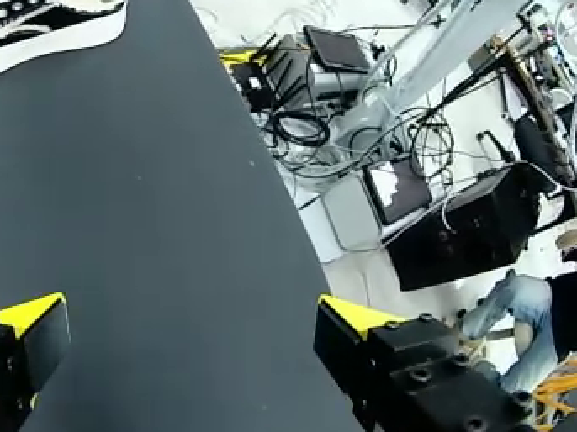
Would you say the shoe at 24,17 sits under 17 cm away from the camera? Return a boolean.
false
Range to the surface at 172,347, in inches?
11.5 in from the camera.
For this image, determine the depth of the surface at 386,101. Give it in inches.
Around 43.9 in.
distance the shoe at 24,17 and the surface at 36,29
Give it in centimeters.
About 2.5 cm apart.
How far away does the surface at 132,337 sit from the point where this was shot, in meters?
That's 0.276 m.
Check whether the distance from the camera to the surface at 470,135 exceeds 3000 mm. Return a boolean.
false
